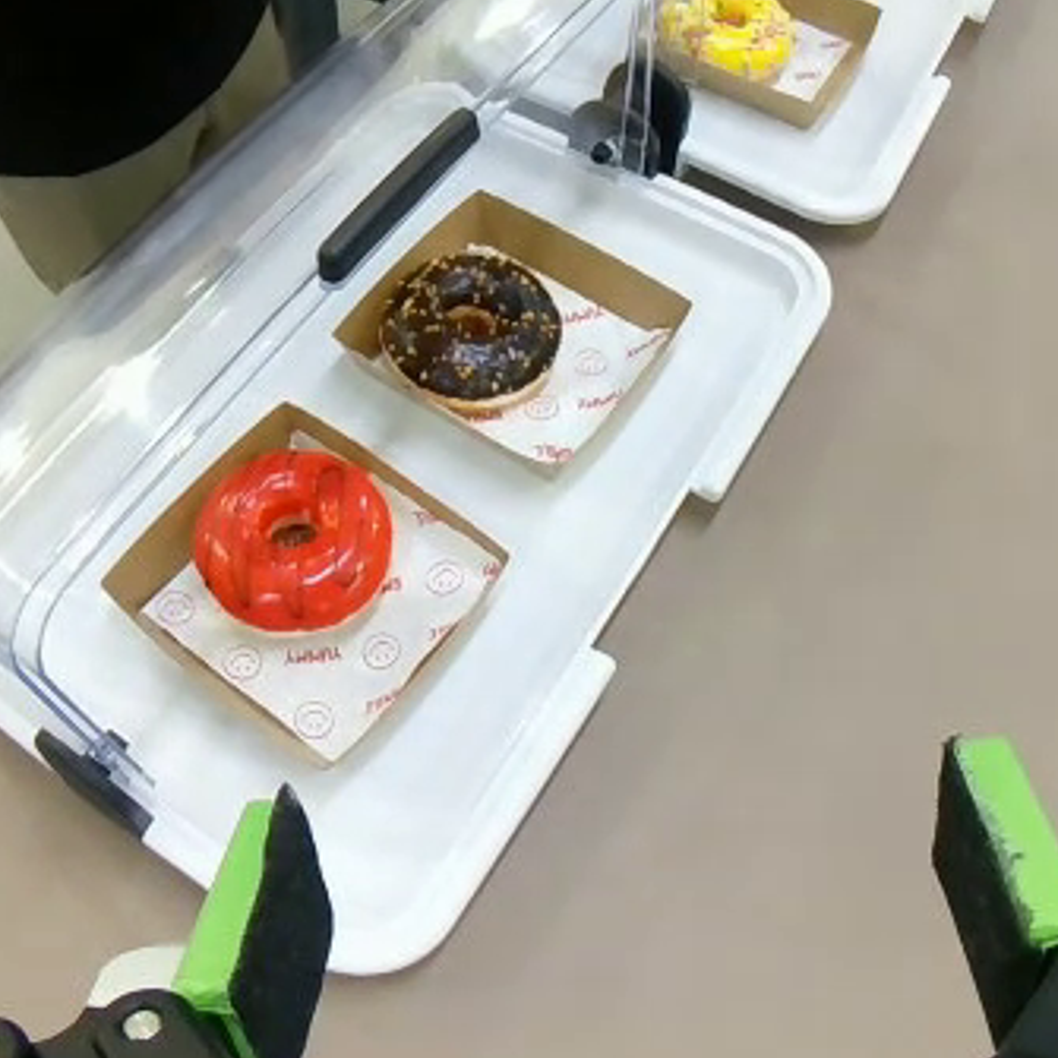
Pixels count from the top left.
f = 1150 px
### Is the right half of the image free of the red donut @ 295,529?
yes

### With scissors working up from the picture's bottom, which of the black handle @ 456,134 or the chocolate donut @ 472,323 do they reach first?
the chocolate donut

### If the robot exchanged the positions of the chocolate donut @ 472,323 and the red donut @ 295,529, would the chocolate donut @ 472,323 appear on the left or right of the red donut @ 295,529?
left

